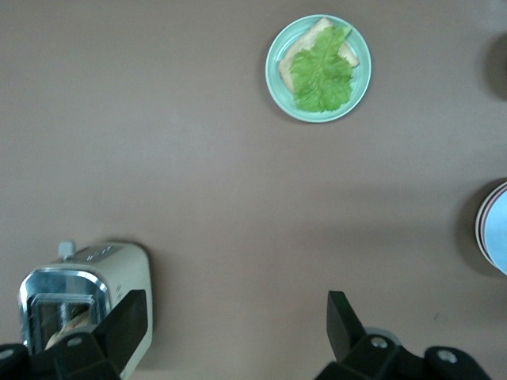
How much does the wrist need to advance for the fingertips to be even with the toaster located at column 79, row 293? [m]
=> That'd be 0.313m.
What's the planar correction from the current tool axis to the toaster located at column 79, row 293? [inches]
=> Go 10.7in left and 5.0in down.
